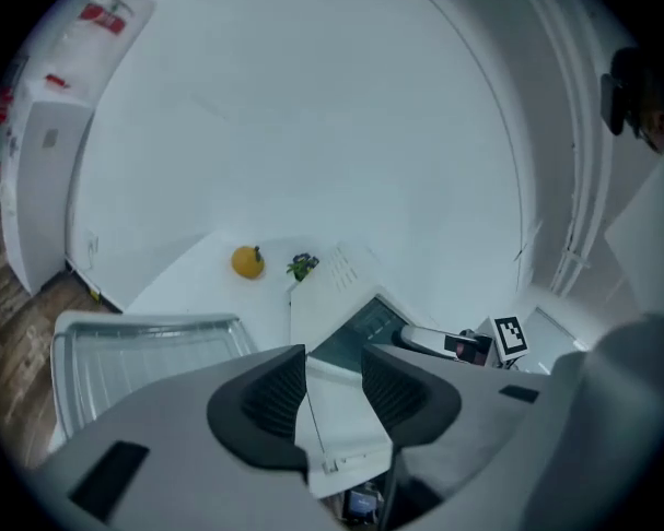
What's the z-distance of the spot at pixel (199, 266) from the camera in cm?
34.4 centimeters.
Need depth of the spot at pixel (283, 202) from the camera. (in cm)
49.6 centimeters.
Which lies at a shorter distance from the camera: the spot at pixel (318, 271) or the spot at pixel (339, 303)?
The spot at pixel (339, 303).
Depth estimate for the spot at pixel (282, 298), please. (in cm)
52.2 centimeters.
